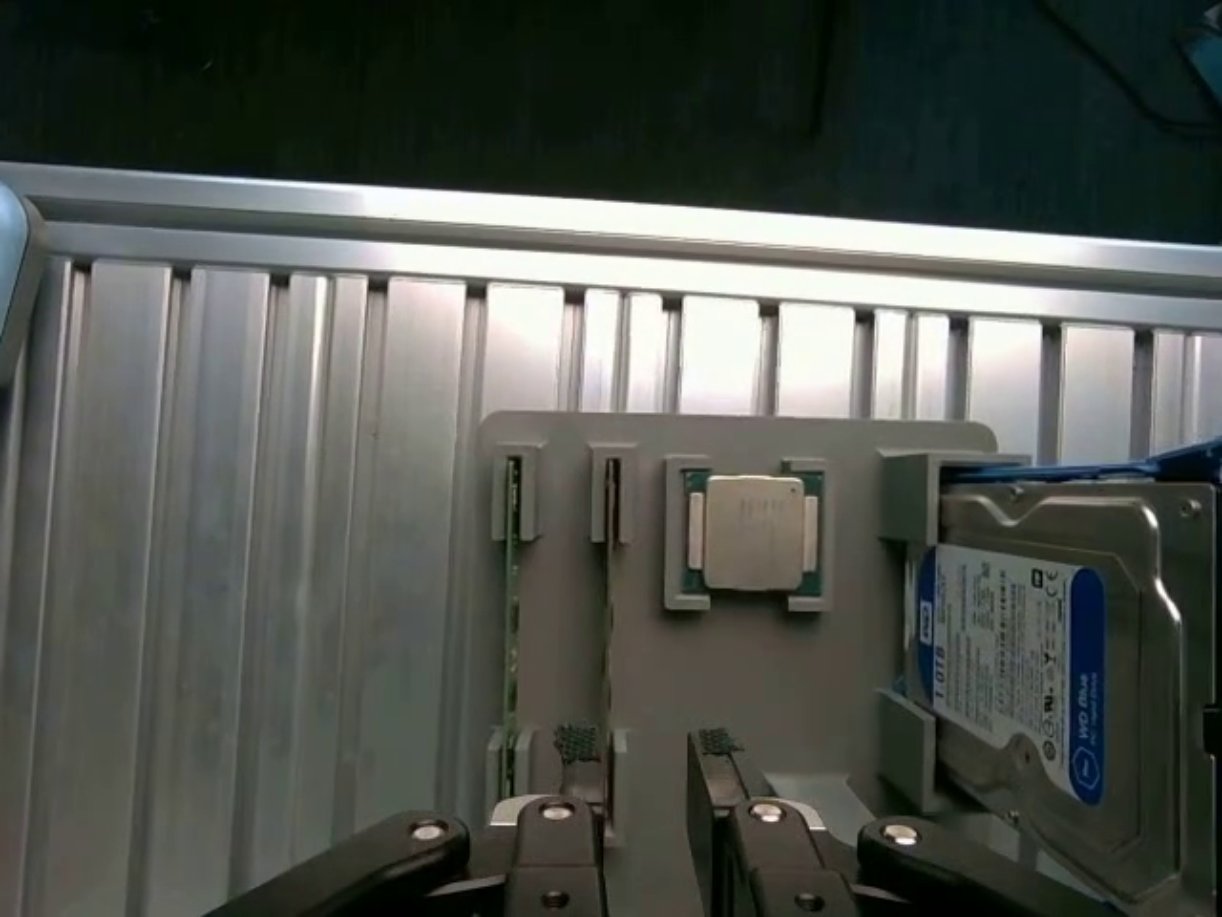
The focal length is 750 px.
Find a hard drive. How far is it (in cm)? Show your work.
Location: (1062, 648)
Opposite edges: (1059, 858), (1063, 483)
Size in pixels = sqrt((1063 - 1059)^2 + (858 - 483)^2) = 375 px
Actual size ≈ 9.9 cm
Distance from the camera = focal length * actual size / size in pixels = 750 * 9.9 / 375 = 19.8 cm
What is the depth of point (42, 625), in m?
0.293
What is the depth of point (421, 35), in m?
1.174
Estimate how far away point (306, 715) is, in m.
0.295
